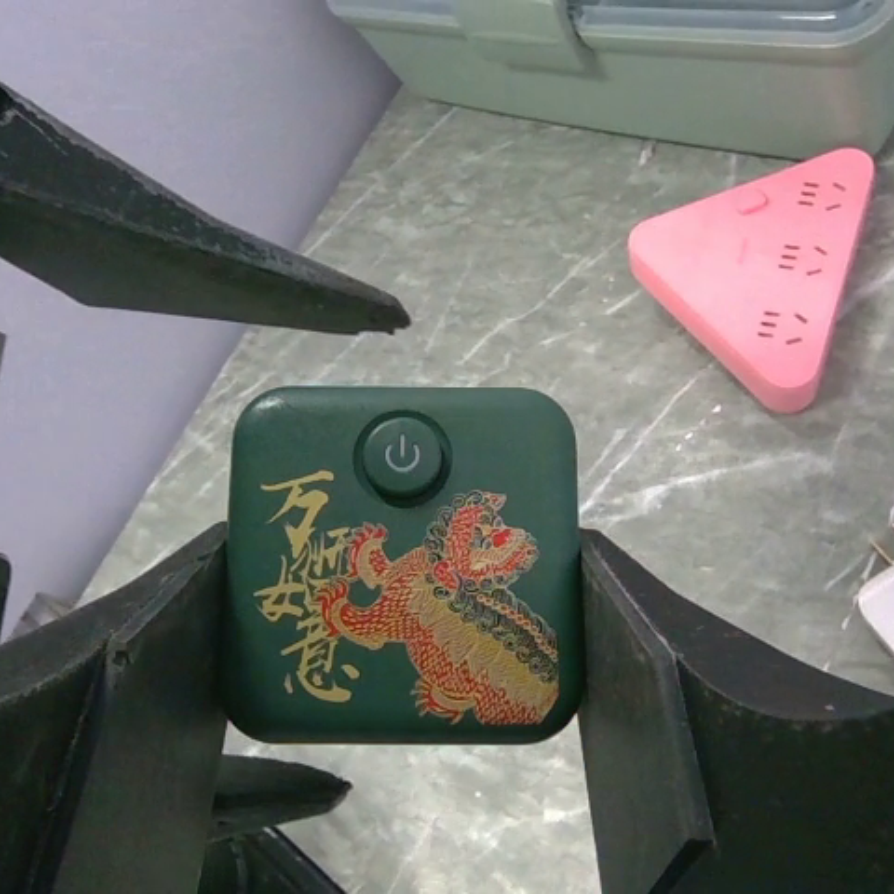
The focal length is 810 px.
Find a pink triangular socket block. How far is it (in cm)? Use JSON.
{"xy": [740, 256], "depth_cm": 43.4}
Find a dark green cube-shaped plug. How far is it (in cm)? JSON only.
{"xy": [405, 613], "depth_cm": 12.4}
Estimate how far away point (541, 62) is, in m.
0.519
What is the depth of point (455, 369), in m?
0.552
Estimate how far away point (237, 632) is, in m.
0.124
